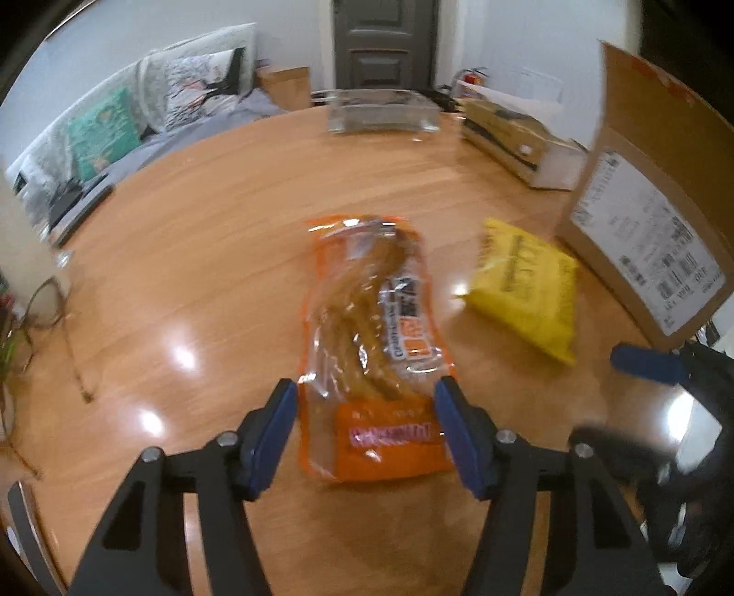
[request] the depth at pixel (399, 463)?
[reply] 106mm
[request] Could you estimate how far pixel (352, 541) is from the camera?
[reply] 90mm
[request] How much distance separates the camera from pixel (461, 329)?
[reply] 152mm
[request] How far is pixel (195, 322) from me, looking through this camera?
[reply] 154mm
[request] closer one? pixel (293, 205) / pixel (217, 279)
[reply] Pixel (217, 279)
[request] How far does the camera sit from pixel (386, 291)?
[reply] 156mm
